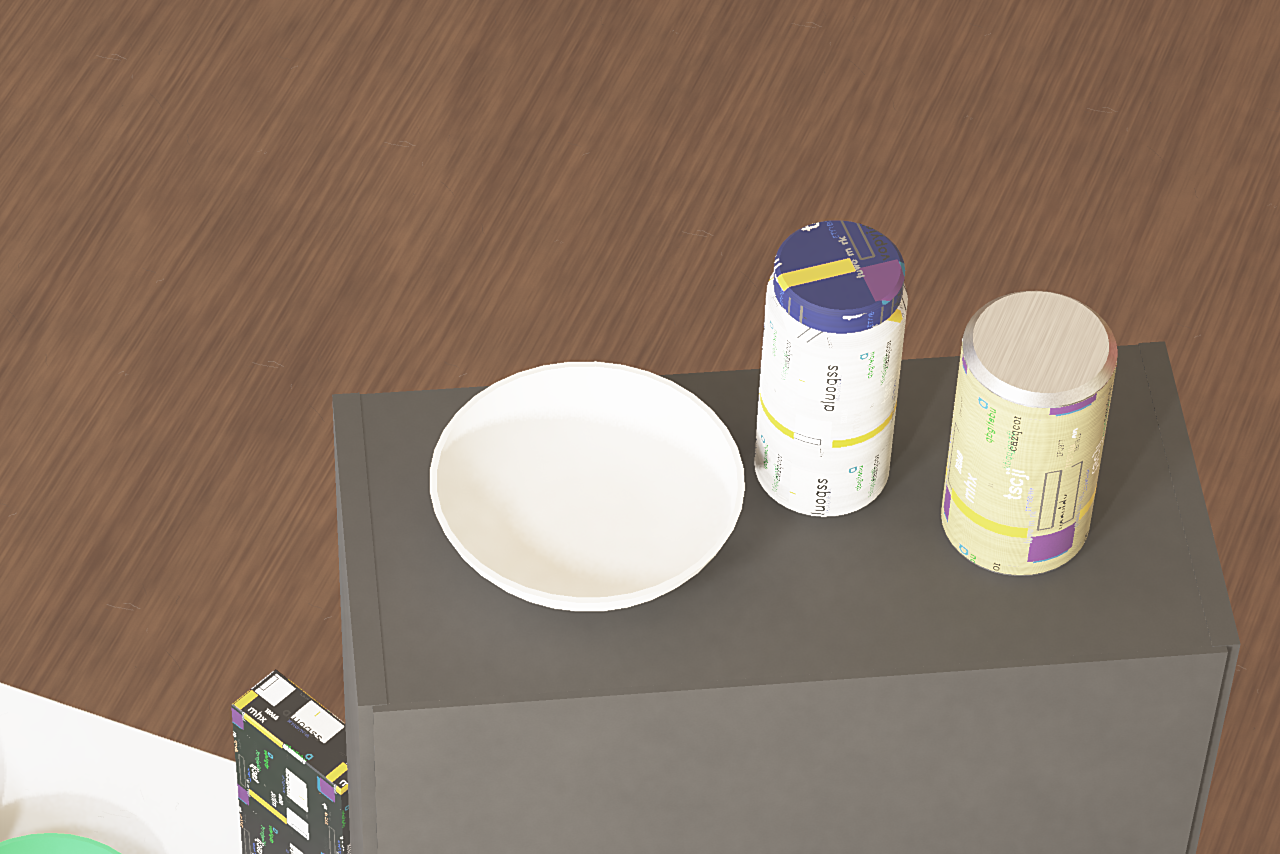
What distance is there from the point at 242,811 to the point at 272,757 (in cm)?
8.3

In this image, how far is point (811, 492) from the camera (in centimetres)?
192.7

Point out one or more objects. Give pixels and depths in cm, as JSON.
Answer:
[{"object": "jar", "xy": [830, 368], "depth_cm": 186.3}]

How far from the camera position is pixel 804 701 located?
189.6 centimetres

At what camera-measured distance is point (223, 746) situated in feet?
11.234

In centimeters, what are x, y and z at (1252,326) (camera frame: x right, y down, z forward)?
(52.5, -8.6, 374.3)

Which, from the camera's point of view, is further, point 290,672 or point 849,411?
point 290,672

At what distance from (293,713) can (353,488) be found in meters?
0.480

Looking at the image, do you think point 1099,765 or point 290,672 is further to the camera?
point 290,672

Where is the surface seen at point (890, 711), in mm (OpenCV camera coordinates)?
(109, 124, 1909)

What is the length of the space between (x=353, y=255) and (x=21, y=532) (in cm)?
40.6

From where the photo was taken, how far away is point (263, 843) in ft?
8.163

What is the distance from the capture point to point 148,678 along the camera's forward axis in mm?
3466

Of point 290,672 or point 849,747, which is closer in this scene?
point 849,747

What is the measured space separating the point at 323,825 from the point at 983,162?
5.218 ft

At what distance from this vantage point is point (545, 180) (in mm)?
3833

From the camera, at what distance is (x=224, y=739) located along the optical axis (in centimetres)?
342.9

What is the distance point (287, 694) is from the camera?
241.5 cm
